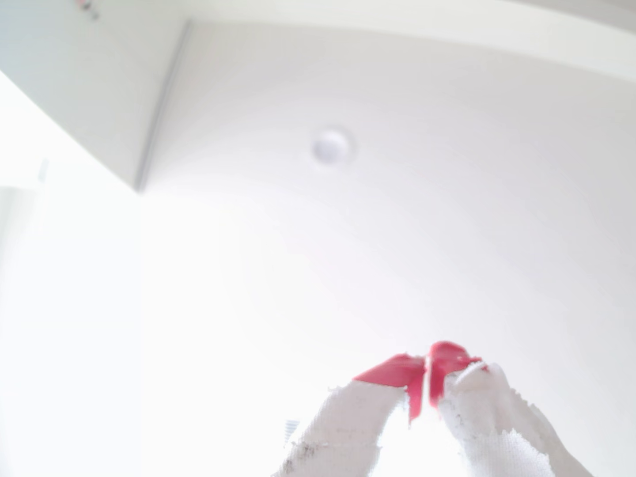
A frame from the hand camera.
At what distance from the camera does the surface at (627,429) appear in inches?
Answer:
11.3 in
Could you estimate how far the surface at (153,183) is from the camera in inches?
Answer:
14.0 in
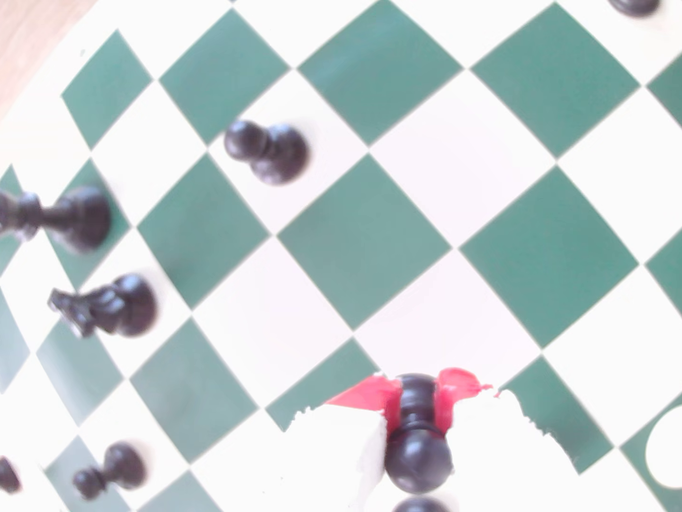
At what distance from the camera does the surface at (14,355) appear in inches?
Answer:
8.1 in
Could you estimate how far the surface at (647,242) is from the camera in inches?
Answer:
5.6 in
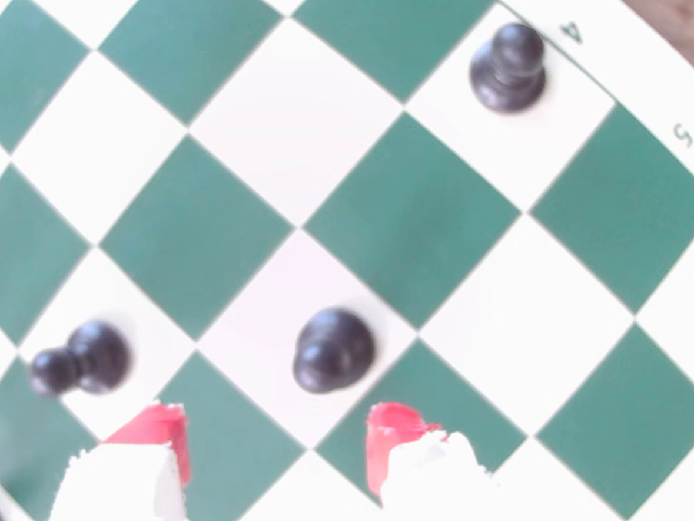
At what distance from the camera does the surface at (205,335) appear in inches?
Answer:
6.8 in
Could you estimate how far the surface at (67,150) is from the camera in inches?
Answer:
7.0 in
